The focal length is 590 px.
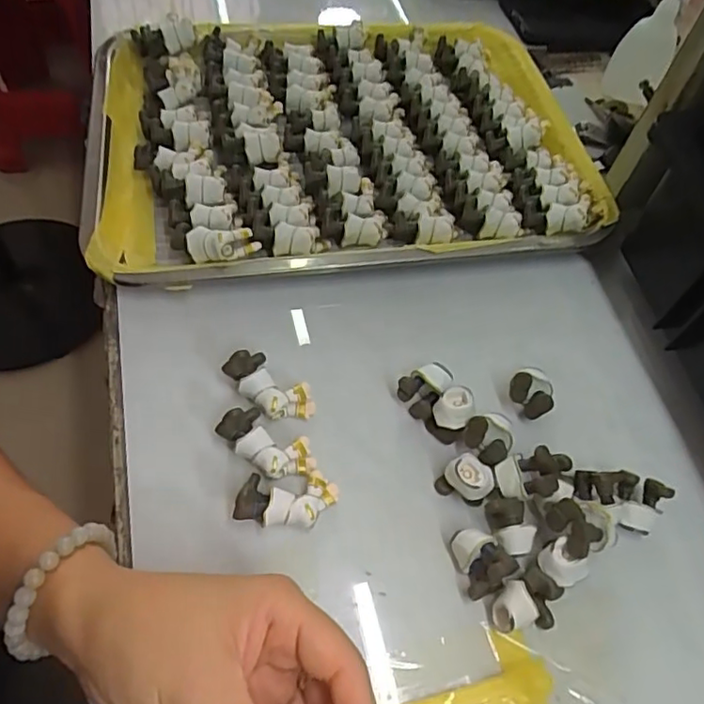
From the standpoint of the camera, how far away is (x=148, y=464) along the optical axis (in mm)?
308

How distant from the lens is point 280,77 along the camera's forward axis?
45.3 centimetres

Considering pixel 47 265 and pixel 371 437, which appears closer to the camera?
pixel 371 437

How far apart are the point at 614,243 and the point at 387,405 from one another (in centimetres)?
19.4

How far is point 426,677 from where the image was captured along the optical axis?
0.863 ft

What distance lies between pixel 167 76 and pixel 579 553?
1.357 ft

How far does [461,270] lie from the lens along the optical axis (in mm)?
379

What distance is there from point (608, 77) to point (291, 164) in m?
0.314

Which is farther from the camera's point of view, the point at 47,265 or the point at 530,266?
the point at 47,265

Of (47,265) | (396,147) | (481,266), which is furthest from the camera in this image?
(47,265)

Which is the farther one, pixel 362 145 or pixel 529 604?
pixel 362 145

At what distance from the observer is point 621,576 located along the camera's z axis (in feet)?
0.959

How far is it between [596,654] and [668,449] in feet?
0.414

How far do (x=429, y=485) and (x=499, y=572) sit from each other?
0.059 metres

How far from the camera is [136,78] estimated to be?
469mm

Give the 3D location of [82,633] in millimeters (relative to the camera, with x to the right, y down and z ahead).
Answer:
(-100, 104, 217)

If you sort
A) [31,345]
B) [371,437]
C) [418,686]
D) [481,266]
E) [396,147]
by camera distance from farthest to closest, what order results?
[31,345], [396,147], [481,266], [371,437], [418,686]

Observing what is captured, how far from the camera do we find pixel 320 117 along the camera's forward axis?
0.433 meters

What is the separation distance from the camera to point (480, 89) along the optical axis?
1.536 ft

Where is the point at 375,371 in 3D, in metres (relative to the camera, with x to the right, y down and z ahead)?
(0.014, 0.011, 0.346)

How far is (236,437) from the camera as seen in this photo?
29.5 centimetres

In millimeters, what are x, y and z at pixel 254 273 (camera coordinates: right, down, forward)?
(-59, -48, 355)

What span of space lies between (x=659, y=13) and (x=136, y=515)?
1.747 feet
